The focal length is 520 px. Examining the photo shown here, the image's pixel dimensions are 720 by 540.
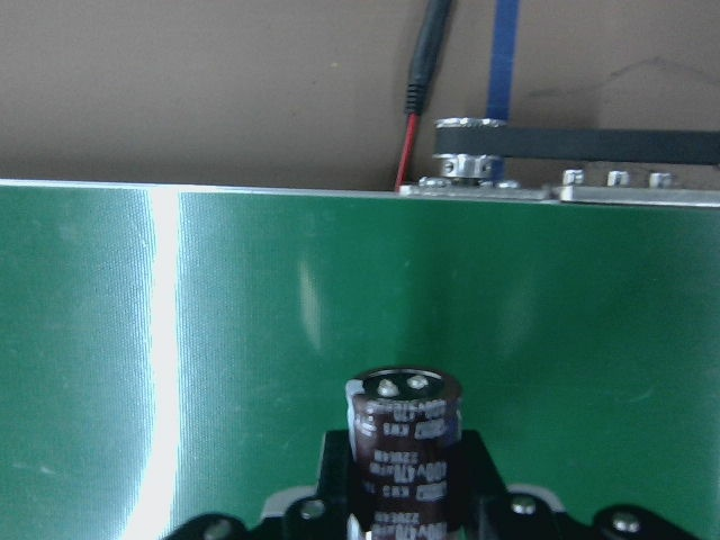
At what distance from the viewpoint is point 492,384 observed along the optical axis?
20.7cm

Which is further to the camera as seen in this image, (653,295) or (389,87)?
(389,87)

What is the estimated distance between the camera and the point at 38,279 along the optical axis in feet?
0.687

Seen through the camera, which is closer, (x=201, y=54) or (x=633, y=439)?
(x=633, y=439)

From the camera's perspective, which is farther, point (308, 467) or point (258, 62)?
point (258, 62)

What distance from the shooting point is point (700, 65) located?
0.250 meters

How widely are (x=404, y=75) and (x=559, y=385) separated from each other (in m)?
0.159

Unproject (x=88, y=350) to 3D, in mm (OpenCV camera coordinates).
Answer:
(-114, 34, 213)

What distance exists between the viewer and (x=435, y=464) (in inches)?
5.01

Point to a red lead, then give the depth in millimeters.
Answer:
(407,147), 257 millimeters

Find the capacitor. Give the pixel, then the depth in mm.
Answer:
[405,451], 125 mm

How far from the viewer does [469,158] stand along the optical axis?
0.696 feet

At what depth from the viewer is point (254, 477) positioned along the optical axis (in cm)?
22.0

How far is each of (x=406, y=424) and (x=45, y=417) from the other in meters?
0.175

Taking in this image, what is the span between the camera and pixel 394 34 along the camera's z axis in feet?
0.824

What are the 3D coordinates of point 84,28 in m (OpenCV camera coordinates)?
(-0.140, -0.118, 0.257)

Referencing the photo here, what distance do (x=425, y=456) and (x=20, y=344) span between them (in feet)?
0.594

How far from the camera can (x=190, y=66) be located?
25.9 centimetres

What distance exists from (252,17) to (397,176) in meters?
0.105
